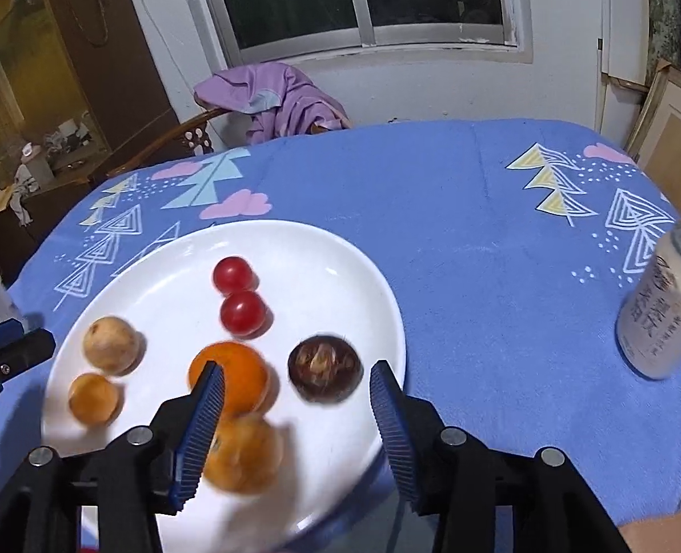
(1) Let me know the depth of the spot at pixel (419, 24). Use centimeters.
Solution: about 99.9 centimetres
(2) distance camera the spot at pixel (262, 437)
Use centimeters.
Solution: about 14.6 centimetres
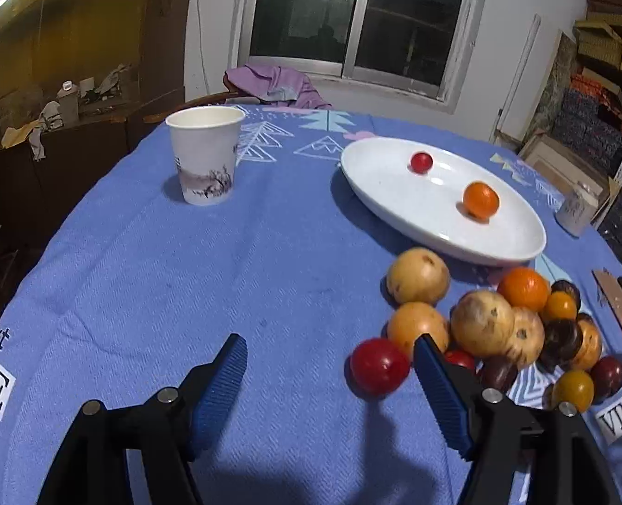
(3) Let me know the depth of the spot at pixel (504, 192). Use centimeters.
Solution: about 32.7 centimetres
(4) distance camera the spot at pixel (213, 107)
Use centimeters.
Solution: about 24.8 centimetres
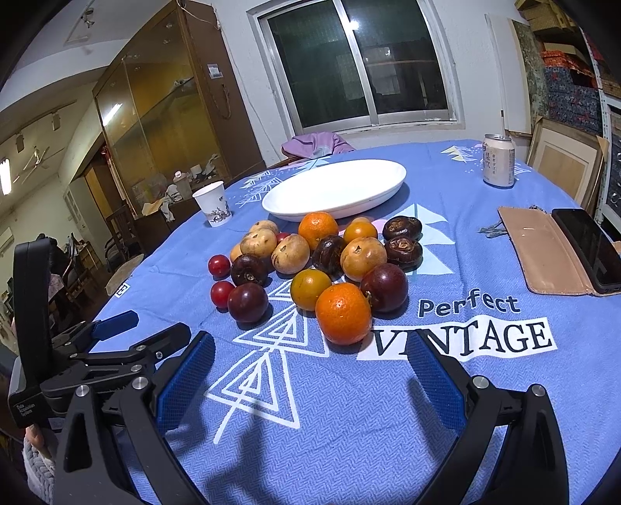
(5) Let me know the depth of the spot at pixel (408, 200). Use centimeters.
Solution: about 34.4 centimetres
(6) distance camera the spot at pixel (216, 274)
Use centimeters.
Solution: about 30.0 centimetres
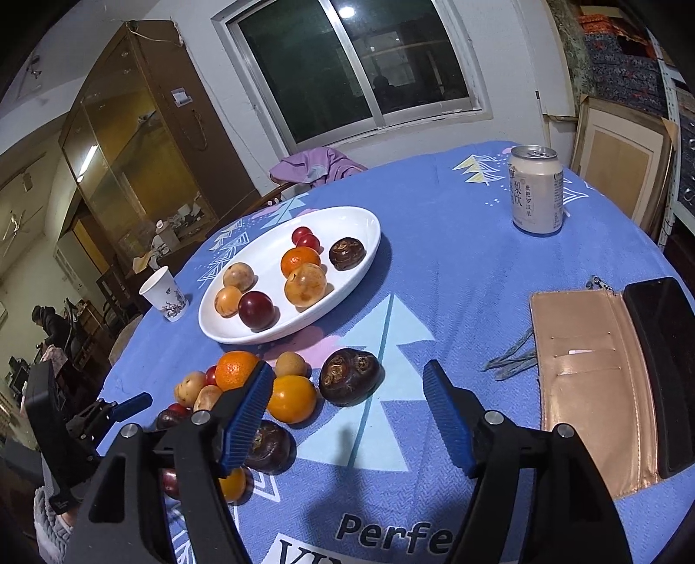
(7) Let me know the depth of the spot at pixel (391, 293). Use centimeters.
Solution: about 25.8 centimetres
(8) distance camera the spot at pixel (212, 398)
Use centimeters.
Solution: about 19.3 centimetres
